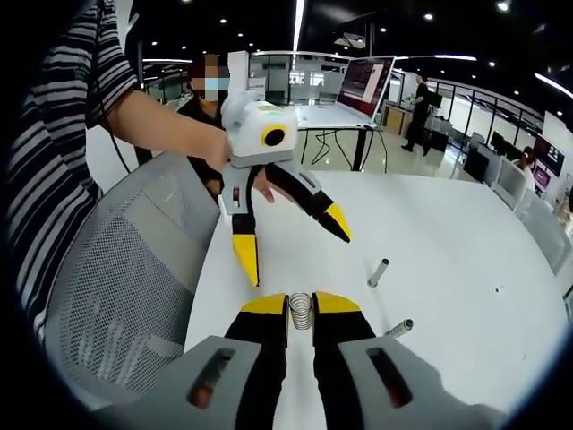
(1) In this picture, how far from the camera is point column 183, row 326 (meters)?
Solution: Looks like 0.212 meters.
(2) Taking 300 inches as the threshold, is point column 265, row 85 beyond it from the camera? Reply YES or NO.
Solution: NO
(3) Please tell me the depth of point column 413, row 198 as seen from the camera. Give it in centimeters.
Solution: Roughly 46.3 centimeters.
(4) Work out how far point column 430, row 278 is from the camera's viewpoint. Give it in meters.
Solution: Around 0.261 meters.
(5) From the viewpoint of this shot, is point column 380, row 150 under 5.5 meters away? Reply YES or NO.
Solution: YES
